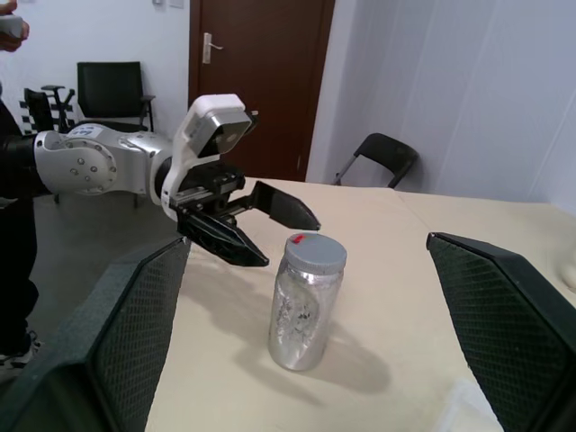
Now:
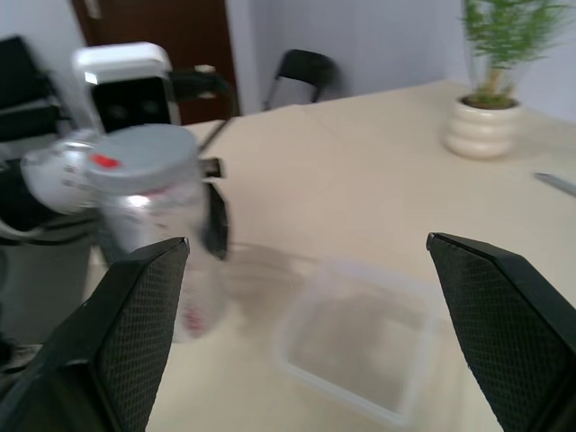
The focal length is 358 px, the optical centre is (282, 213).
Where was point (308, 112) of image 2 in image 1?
[401, 200]
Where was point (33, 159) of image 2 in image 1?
moved
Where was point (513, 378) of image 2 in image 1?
on the gripper
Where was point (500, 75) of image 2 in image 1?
out of view
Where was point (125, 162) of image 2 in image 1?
moved
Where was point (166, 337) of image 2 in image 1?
on the gripper
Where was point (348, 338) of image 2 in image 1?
out of view
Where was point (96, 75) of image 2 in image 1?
moved
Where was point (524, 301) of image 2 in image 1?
on the gripper
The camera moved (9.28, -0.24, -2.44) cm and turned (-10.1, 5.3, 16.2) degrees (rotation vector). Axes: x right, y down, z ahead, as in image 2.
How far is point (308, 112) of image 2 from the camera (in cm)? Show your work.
Match in image 1: (401, 200)
Lens distortion: small
Corrected for the turn = (401, 200) rotated by (10.1, -5.3, -16.2) degrees = (351, 109)
Parallax in x = 351 - 308 = 43 px
Pixels from centre = 351 - 282 = 69 px
Depth = (focal length * move right - pixels from centre * move ahead) / parallax = (358 * 9.28 - 69 * (-2.44)) / 43 = (3322.24 - (-168.36)) / 43 = 3490.6 / 43 = 81.2 cm
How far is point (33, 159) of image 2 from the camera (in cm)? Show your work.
Match in image 1: it moved, so can't triangulate
Depth by eye ~ 27.8 cm
